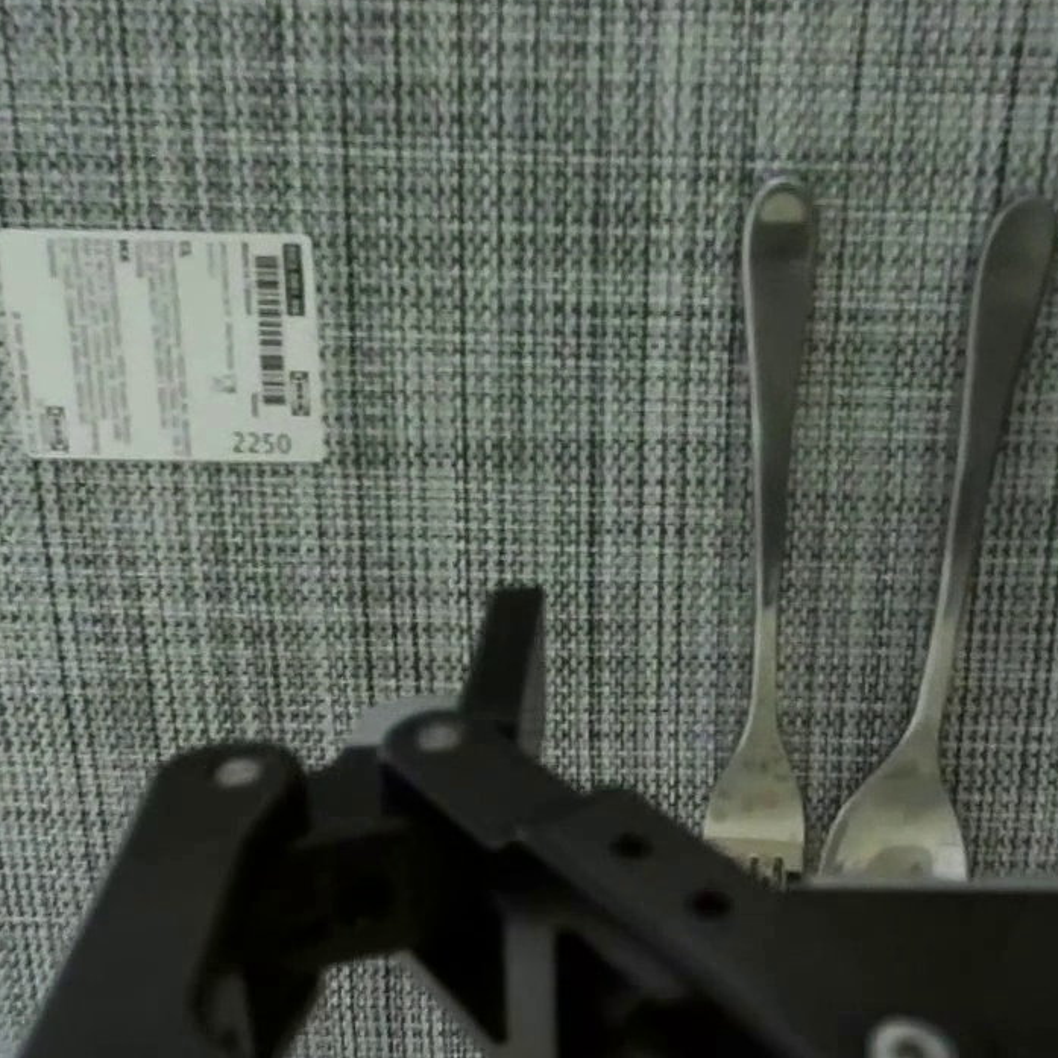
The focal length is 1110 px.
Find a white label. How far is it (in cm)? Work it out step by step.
Pixel: (163, 346)
Endpoints: (8, 345), (318, 345)
Apparent size = 318 - 8 = 310 px
Physical size ≈ 6.1 cm
Distance = focal length * physical size / apparent size = 1110 * 6.1 / 310 = 21.8 cm
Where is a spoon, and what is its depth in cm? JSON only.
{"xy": [970, 498], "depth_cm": 22.3}
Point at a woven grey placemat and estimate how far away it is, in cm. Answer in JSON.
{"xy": [500, 346], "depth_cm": 21.9}
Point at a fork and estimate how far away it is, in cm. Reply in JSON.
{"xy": [773, 422], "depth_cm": 22.0}
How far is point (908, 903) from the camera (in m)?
0.094
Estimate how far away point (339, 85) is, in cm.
20.6
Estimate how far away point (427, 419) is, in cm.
22.3
